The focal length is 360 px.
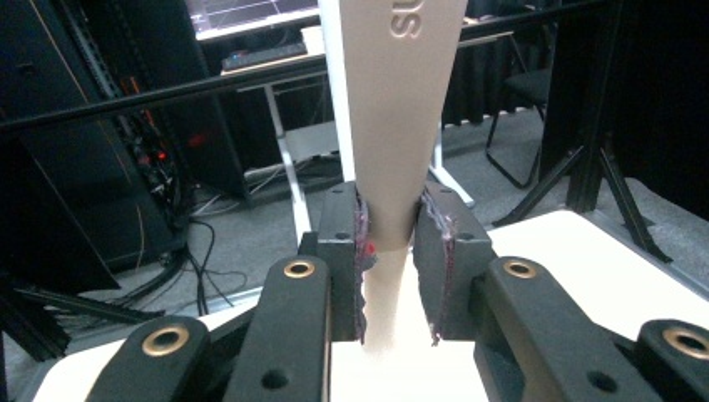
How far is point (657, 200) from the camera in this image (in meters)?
1.497

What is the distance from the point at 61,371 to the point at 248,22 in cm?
137.1

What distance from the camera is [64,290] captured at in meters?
1.215

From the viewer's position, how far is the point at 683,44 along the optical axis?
1106mm

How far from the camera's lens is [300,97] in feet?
5.567

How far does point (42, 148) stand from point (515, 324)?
1517 millimetres

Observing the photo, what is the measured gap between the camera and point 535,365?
2.13 inches

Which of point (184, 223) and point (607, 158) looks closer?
point (607, 158)

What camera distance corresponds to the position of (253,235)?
5.253 ft

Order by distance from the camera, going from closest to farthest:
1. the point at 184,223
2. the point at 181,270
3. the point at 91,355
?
1. the point at 91,355
2. the point at 181,270
3. the point at 184,223

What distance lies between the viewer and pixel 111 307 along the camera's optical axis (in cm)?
117.5

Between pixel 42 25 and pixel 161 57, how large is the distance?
1.716ft

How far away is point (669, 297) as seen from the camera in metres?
0.430

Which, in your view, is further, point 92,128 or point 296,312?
point 92,128

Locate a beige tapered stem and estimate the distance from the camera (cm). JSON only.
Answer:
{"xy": [393, 126], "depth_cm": 7.7}

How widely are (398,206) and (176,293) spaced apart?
1471mm

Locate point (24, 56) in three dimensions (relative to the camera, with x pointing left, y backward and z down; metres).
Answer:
(0.946, -1.036, -0.415)

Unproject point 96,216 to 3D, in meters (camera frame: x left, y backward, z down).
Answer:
(0.939, -1.313, 0.060)
